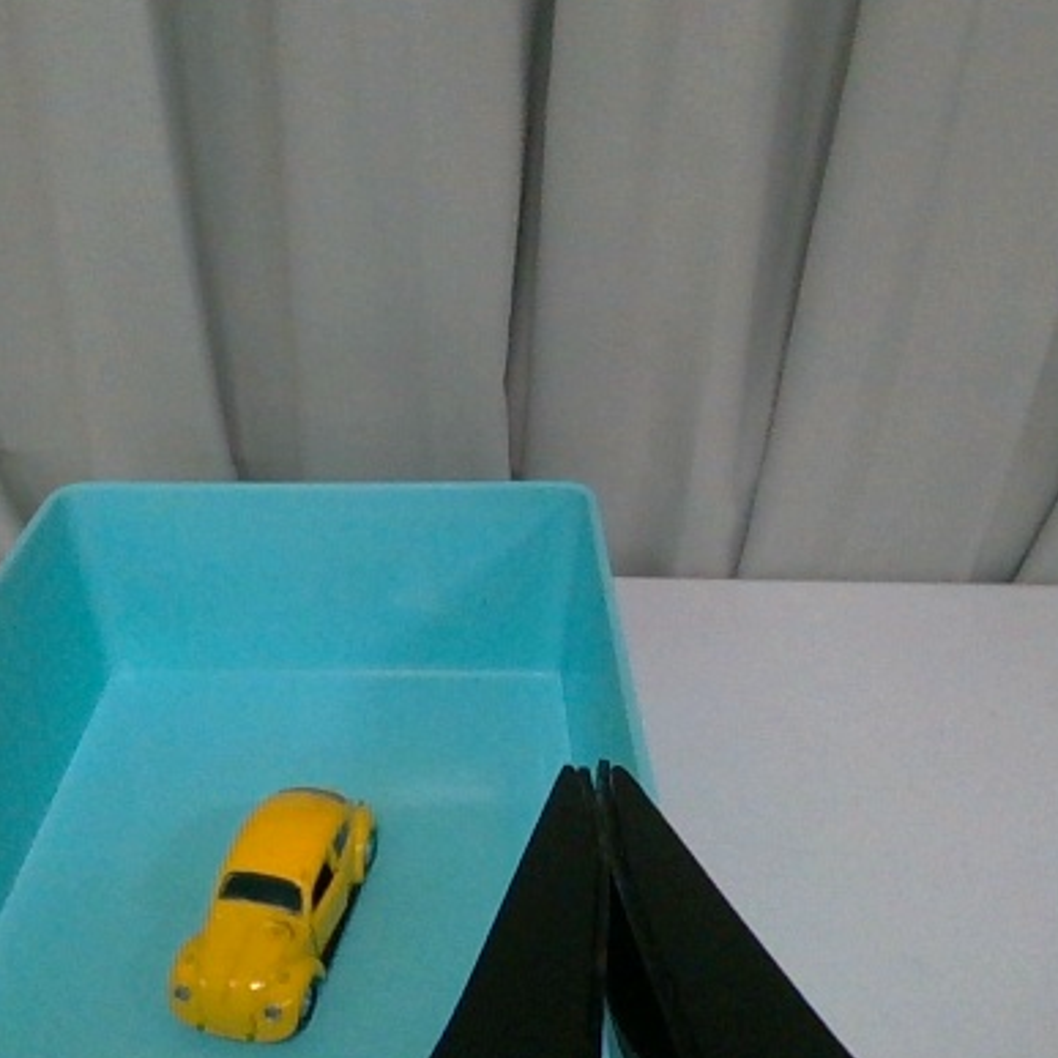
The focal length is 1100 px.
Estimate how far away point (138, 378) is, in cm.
52.8
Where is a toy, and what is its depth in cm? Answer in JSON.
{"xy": [247, 977], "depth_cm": 33.9}
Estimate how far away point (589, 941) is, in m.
0.07
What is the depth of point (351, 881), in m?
0.40
